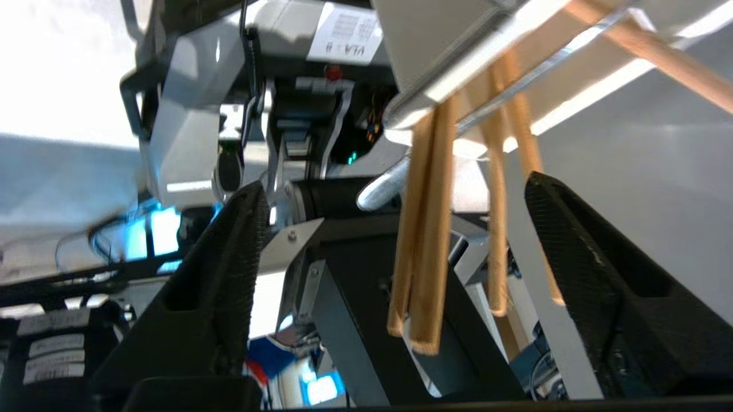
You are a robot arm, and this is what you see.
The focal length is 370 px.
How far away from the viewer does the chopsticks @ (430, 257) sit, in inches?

4.5

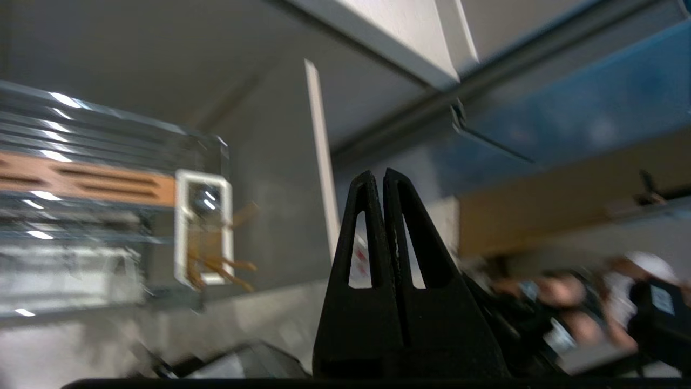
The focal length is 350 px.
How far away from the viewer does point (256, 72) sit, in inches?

20.4

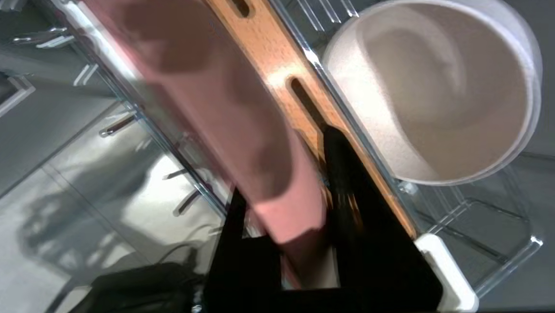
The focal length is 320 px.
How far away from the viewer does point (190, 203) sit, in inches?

32.4

